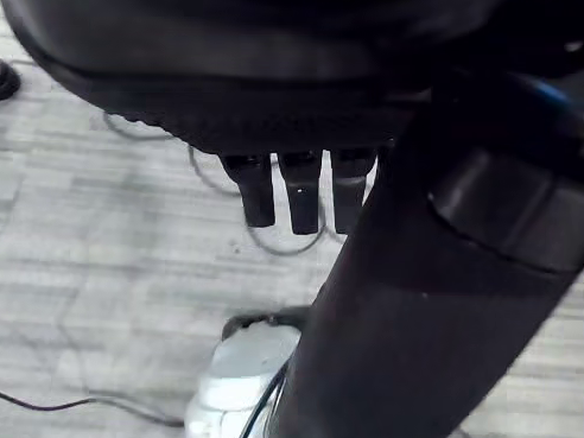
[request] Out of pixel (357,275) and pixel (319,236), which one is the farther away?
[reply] Pixel (319,236), I'd say.
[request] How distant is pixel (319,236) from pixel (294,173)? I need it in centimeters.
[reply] Around 54.5 cm.
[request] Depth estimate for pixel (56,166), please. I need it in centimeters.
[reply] Maybe 67.8 cm.
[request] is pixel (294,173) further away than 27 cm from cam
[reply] no
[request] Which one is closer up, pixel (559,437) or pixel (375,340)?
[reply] The closer one is pixel (375,340).
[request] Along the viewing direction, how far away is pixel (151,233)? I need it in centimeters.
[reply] I'd estimate 65.0 cm.
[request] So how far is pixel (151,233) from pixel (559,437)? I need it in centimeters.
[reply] About 81.4 cm apart.
